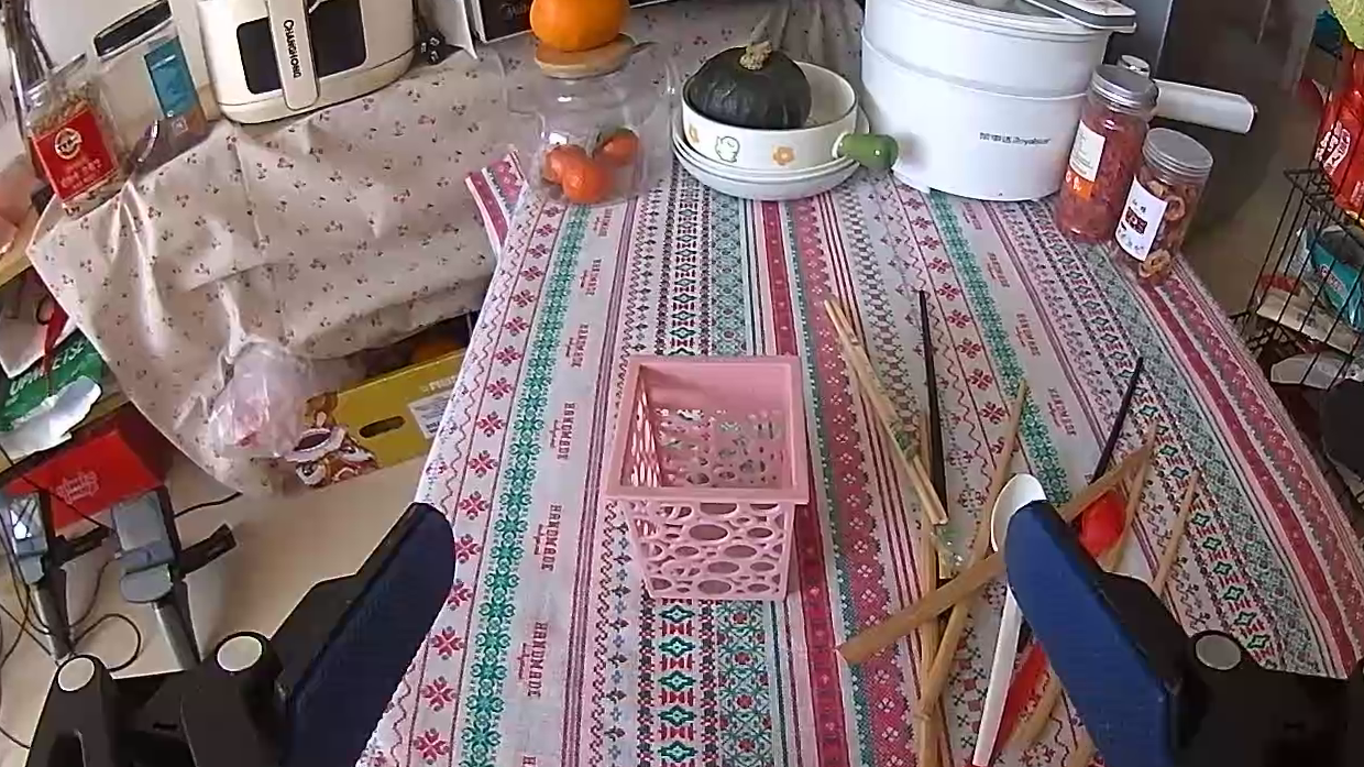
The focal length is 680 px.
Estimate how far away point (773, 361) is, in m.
0.300
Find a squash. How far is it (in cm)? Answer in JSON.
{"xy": [755, 88], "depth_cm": 52.3}
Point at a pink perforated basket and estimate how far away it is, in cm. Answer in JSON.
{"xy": [706, 470], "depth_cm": 35.1}
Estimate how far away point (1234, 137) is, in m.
0.896
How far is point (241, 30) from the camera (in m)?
0.472
